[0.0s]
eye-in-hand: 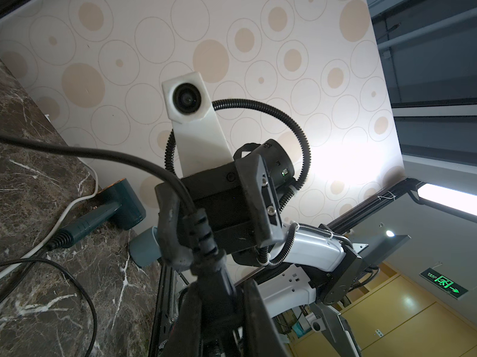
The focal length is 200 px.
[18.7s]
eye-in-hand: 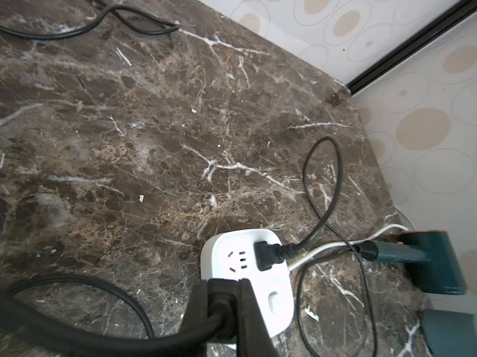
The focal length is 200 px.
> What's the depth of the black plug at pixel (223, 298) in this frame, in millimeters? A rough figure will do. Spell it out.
seventy-nine millimetres
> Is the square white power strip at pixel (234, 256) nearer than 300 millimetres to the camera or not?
yes
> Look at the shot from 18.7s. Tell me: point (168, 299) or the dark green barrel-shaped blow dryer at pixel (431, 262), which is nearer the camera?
point (168, 299)
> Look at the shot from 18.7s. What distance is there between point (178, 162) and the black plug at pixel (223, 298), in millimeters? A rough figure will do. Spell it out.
one hundred seventy-eight millimetres
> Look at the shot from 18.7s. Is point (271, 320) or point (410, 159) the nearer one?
point (271, 320)
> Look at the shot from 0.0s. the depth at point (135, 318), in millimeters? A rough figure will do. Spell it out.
three hundred eighty-seven millimetres
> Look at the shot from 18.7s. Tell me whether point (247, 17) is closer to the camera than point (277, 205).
no
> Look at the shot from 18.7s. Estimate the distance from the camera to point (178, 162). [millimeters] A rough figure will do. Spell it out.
two hundred thirty-three millimetres
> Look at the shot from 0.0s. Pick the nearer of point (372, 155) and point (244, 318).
point (244, 318)
